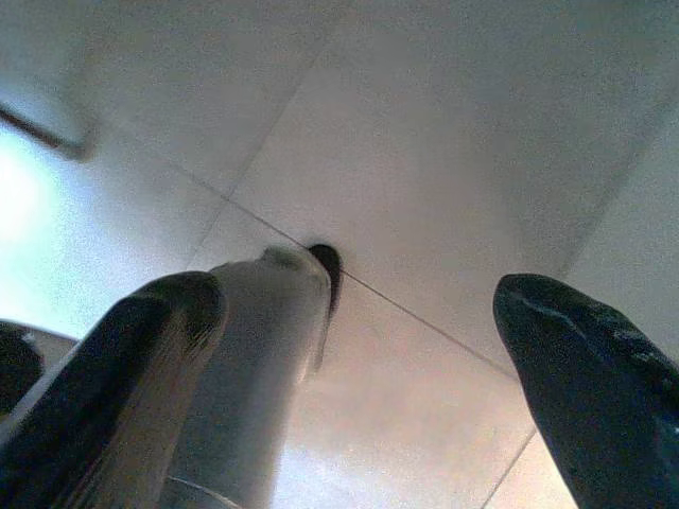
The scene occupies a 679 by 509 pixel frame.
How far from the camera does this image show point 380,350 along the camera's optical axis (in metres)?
0.634

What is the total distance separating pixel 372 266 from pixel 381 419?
0.228 meters

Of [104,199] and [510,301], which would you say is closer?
[510,301]

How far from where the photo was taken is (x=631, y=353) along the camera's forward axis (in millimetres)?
63

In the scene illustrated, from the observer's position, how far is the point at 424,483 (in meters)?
0.636

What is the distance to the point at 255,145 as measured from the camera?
2.060 feet

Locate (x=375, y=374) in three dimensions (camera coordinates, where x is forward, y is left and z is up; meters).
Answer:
(0.636, -0.053, -0.185)

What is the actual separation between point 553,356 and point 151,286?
0.246 ft

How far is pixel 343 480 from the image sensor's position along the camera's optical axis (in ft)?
2.119

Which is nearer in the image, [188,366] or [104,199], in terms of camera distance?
[188,366]

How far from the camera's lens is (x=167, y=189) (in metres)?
0.636

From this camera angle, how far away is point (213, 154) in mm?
630

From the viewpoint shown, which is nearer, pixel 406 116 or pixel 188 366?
pixel 188 366

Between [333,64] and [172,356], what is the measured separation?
61.7 centimetres

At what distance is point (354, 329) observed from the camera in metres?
0.635

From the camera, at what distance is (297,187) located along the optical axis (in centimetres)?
62.8

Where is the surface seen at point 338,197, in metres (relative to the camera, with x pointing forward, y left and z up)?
(0.626, 0.000, 0.076)

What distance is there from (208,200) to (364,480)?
479 mm

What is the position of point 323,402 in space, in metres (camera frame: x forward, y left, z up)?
(0.643, 0.024, -0.228)

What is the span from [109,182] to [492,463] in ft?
2.307
